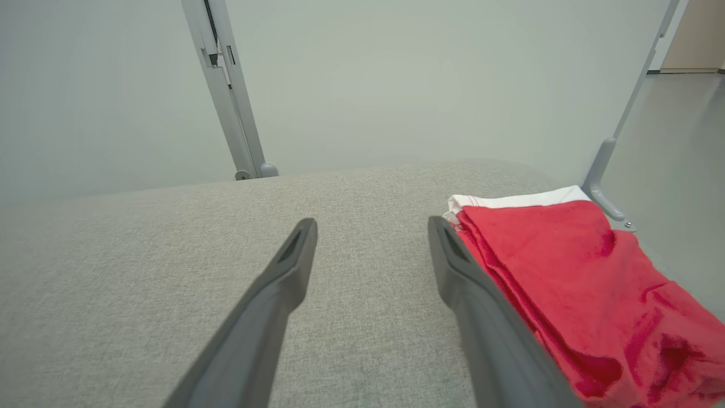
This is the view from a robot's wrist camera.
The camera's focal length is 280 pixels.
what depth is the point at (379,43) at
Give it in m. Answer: Its depth is about 0.567 metres.
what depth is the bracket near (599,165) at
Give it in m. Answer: Maybe 0.772 metres.
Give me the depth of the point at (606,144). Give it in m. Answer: 0.739 metres.
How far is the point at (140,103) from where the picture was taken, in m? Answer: Depth: 0.564 metres.
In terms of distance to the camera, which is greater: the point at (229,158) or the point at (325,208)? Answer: The point at (229,158) is the farther one.
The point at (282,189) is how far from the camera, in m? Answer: The point at (282,189) sits about 0.343 metres away.
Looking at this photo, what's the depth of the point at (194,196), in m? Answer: Its depth is about 0.339 metres.
